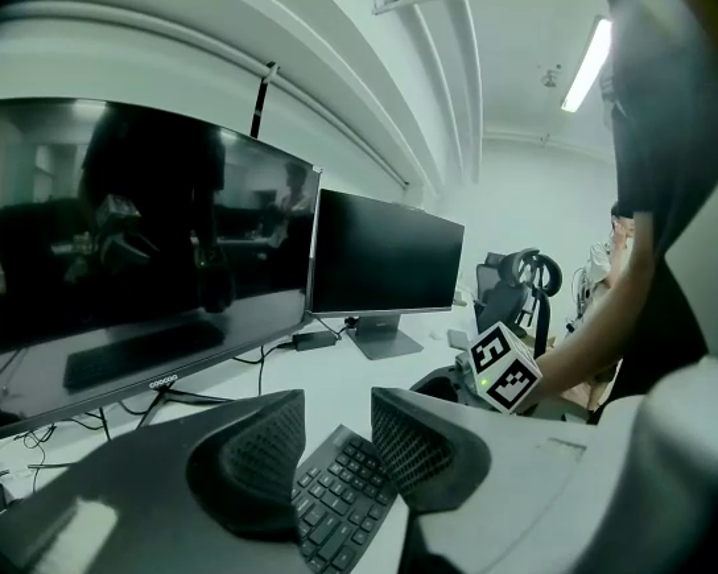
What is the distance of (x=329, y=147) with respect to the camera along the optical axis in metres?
0.963

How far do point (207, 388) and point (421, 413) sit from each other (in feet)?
1.495

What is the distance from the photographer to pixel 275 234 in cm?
33.1

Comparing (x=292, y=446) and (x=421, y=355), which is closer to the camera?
(x=292, y=446)

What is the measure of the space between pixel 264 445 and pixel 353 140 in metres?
1.450

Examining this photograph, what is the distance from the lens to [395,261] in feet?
1.890

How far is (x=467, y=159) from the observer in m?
1.644

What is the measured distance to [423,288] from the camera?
25.68 inches

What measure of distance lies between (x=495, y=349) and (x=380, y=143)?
147.0 centimetres

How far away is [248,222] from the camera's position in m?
0.279

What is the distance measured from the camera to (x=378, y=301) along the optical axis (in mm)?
582

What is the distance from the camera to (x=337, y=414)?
343 mm

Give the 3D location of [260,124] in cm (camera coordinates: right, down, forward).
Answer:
(-37.5, -65.1, 60.6)

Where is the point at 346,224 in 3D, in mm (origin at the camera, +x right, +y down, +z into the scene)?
(-30, -155, 484)

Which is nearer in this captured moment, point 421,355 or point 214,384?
point 214,384

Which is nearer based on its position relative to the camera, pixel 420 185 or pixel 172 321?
pixel 172 321

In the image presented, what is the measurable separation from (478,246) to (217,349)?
10.149ft

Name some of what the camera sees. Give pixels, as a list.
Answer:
- keys [338, 500]
